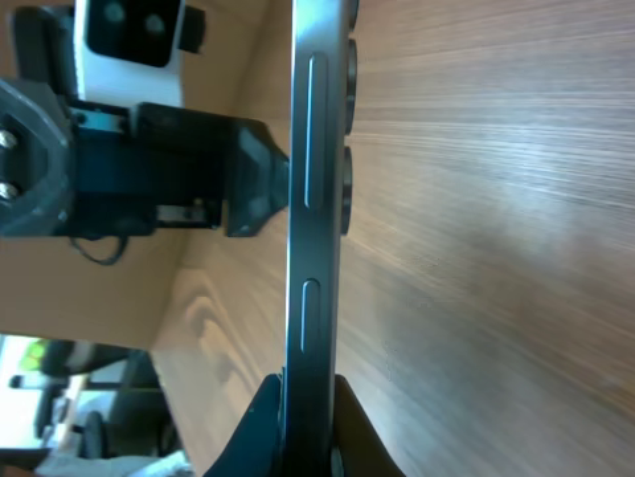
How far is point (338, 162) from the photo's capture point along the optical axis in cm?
7.0

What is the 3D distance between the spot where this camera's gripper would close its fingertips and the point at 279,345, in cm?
42.7

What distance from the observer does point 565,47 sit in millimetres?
306

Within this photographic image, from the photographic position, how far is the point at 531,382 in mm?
275

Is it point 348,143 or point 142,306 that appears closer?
point 348,143

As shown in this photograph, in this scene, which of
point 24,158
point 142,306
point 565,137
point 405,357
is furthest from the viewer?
point 142,306

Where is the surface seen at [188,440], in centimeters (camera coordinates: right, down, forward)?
(-20.0, 31.2, 65.7)

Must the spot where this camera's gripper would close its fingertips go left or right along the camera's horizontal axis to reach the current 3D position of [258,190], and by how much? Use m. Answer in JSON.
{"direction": "left", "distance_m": 0.025}

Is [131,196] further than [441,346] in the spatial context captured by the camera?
No

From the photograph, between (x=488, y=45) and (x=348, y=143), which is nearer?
(x=488, y=45)

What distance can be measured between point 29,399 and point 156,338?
192.9cm

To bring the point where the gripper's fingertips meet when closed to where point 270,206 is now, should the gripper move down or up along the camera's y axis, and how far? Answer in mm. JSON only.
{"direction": "up", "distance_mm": 49}

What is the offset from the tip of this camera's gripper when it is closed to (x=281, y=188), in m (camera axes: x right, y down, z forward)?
(-0.013, -0.056, 0.087)

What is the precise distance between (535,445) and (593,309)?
0.298 ft

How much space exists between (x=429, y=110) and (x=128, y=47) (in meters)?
0.276

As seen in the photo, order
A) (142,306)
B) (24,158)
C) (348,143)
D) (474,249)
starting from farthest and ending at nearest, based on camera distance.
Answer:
(142,306) > (348,143) > (474,249) > (24,158)

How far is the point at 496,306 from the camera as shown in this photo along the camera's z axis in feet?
1.000

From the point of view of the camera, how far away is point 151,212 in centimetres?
22.1

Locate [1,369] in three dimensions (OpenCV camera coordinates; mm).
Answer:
(-1618, 668, 2147)

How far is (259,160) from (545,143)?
21.6cm

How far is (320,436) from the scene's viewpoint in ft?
0.232

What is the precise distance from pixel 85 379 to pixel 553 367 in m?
2.226

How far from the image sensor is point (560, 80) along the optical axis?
11.98 inches

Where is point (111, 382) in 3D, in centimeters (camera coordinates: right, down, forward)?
(-105.6, 73.7, 217.2)

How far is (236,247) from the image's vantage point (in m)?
0.661

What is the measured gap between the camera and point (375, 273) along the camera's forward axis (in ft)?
1.338
